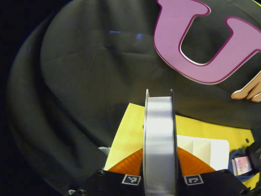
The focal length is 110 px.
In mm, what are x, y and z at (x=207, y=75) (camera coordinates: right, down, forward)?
(223, -82, 250)

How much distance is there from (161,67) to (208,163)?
1.488 feet

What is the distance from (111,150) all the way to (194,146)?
0.36 meters

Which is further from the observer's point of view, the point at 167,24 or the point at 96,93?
the point at 96,93

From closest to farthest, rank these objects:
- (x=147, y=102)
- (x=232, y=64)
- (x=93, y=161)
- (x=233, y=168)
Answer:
(x=147, y=102) < (x=232, y=64) < (x=233, y=168) < (x=93, y=161)

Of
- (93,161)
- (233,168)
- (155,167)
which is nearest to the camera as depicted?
(155,167)

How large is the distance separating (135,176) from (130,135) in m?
0.45

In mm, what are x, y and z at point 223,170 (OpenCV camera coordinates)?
(67, 67, 40)

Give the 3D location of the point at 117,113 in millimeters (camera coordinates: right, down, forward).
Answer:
(-73, 100, 607)

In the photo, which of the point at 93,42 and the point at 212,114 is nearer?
the point at 93,42

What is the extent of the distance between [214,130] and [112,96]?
2.247 feet

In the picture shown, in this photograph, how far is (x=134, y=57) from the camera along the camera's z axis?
1.179ft

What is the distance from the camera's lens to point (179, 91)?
41.7 centimetres

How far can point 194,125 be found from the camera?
0.54 metres

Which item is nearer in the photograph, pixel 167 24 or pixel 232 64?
pixel 232 64

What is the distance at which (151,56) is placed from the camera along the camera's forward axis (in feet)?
1.13

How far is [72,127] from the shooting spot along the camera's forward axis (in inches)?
18.34

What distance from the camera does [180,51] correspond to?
0.897 ft

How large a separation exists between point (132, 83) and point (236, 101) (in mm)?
516

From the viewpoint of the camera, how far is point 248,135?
0.43 m

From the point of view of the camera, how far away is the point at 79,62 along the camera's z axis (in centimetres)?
30.9

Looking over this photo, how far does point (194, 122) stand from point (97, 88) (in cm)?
58.4

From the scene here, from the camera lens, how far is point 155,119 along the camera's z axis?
112mm
